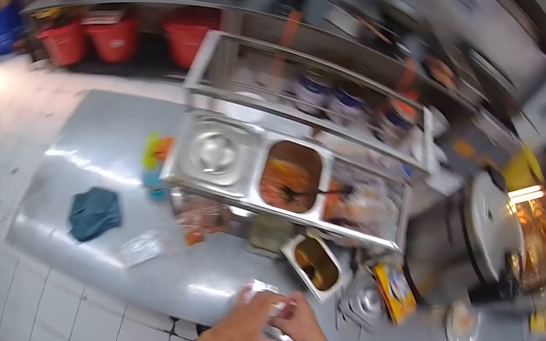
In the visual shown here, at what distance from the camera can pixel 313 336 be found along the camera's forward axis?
0.43 metres

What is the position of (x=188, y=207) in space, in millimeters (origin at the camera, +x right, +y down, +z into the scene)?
(-234, 103, 716)

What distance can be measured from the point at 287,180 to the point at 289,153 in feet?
0.28

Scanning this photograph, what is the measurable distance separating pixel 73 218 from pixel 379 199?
3.068 feet

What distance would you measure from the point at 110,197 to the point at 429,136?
2.847 ft

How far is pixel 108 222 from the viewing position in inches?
25.26

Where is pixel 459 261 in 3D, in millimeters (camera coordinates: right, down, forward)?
(722, 309, 791)

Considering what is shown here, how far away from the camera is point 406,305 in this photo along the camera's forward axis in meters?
0.70

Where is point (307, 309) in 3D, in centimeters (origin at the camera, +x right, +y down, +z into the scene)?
(7.5, 27.5, 48.3)

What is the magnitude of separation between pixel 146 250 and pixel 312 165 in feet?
1.64

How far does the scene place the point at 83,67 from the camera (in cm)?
188.5

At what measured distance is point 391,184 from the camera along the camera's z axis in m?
0.85

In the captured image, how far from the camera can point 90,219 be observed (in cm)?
62.0

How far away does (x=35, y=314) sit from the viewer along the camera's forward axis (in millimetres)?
942

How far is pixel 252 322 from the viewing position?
17.94 inches

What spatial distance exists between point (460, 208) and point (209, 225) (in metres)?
0.72

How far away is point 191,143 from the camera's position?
0.56 meters

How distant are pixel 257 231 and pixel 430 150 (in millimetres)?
525
